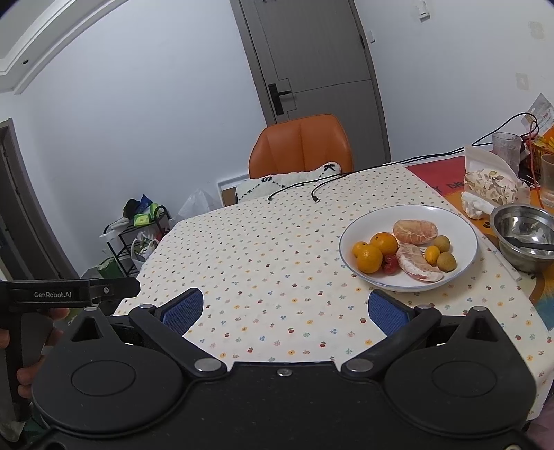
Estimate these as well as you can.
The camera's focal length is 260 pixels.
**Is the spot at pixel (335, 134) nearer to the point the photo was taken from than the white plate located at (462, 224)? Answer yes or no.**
No

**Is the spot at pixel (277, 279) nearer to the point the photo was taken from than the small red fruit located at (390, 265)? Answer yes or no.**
No

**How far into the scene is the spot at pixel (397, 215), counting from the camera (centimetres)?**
41.4cm

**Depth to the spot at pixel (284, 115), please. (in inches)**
68.3in

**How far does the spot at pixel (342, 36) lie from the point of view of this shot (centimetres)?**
146.3cm

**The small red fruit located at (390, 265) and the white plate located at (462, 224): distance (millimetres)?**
138mm

